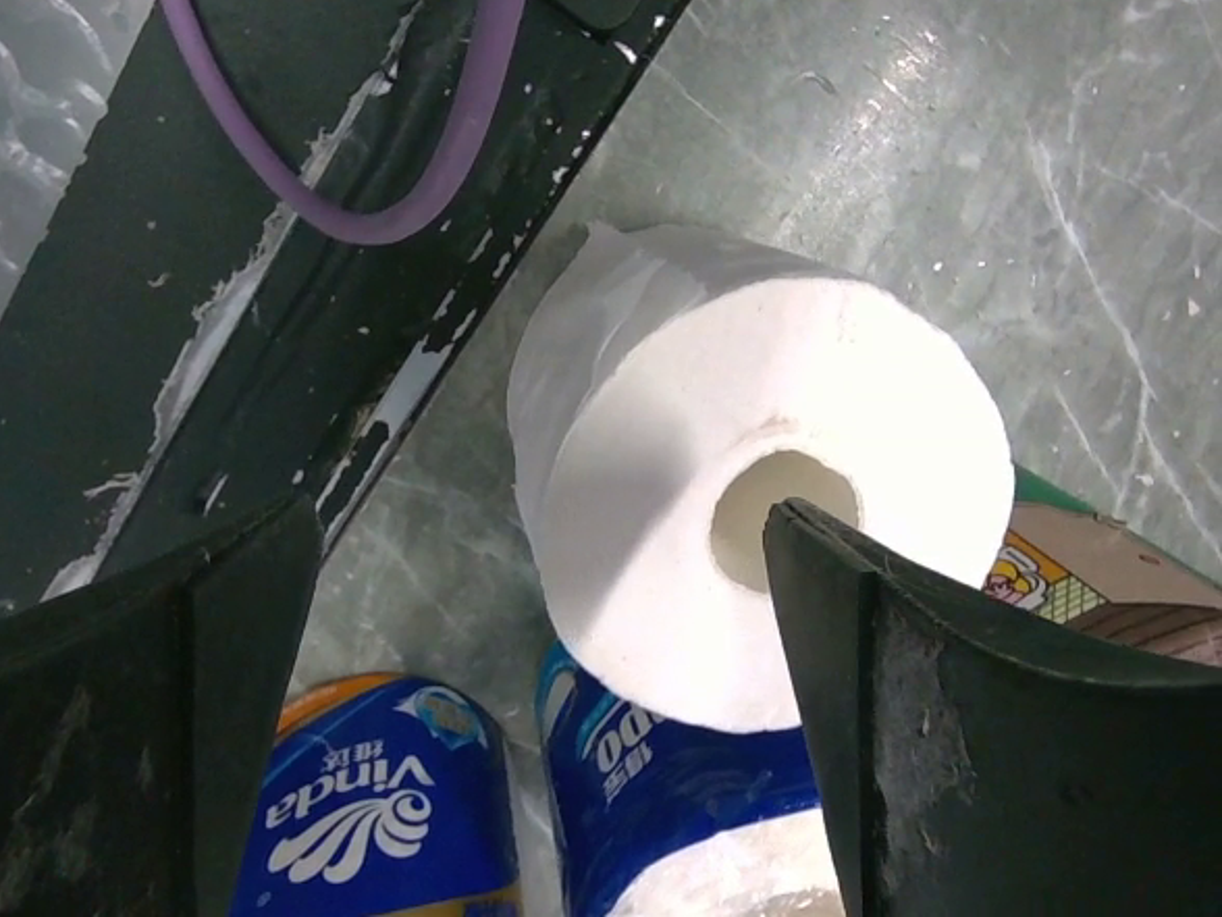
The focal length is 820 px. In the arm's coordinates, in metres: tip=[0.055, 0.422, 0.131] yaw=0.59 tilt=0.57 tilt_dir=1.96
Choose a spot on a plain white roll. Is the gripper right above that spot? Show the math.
Plain white roll: at (707, 377)
Spot straight below the gripper: (544, 457)
Gap right in the image ≈ 0.032 m
Gap up in the image ≈ 0.018 m
Image right, in the arm's axes = (cos(yaw), sin(yaw)) = (cos(0.59), sin(0.59)) = (0.831, 0.556)
Image up, in the arm's axes = (-sin(yaw), cos(yaw)) = (-0.556, 0.831)
Move = gap right × image right + gap up × image up = 0.032 × (0.831, 0.556) + 0.018 × (-0.556, 0.831) = (0.017, 0.033) m
Goal = tip + move = (0.055, 0.422) + (0.017, 0.033) = (0.072, 0.455) m
Length of the move = √(0.017² + 0.033²) = 0.037 m
Lined up (within 0.02 m)? 0.037 ≥ 0.02, so no
